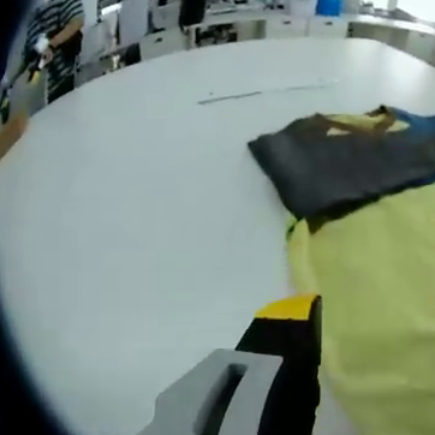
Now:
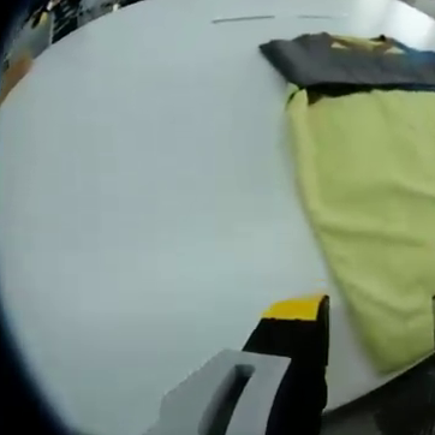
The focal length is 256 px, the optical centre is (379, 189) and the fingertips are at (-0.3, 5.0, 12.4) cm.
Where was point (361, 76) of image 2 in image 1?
[366, 182]
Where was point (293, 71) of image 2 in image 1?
[290, 192]
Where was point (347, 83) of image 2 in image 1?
[353, 199]
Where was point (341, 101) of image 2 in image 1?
[348, 221]
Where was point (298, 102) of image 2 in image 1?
[299, 238]
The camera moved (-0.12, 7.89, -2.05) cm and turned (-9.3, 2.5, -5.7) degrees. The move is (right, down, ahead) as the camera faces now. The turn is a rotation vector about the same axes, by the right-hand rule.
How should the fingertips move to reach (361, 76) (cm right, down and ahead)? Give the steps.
Same point in image 1: (366, 182)
Lens distortion: too large to triangulate
Depth by eye: about 28.1 cm
Right of the camera: about -2.1 cm
Down from the camera: about -13.4 cm
From the fingertips = (right, down, depth) - fingertips = (-2.1, -13.4, 28.1) - (-0.3, 5.0, 12.4) = (-1.8, -18.4, 15.7) cm
Would closing now pinch that exact spot? no
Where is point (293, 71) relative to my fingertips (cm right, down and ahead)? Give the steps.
Same point in image 1: (290, 192)
Lens distortion: too large to triangulate
Depth by eye: about 24.2 cm
Right of the camera: about -9.2 cm
Down from the camera: about -12.6 cm
From the fingertips = (right, down, depth) - fingertips = (-9.2, -12.6, 24.2) - (-0.3, 5.0, 12.4) = (-8.9, -17.6, 11.8) cm
Would closing now pinch that exact spot? no
